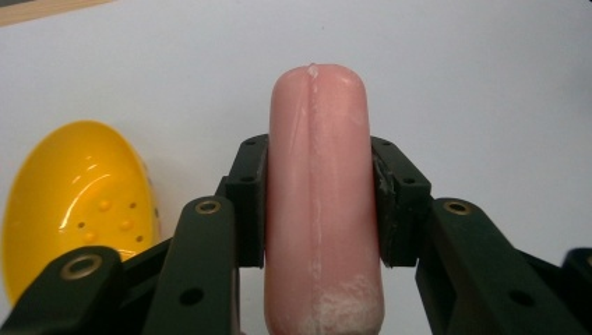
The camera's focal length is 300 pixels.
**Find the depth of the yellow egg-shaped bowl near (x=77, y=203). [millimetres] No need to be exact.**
193

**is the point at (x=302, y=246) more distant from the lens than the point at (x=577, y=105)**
no

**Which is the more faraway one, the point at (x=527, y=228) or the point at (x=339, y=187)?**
point at (x=527, y=228)

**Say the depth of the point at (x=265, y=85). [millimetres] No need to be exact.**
286

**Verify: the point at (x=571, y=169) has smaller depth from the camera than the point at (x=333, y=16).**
yes

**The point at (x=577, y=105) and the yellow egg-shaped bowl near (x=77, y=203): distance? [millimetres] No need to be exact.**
451

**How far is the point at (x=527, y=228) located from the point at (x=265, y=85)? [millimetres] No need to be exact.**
252

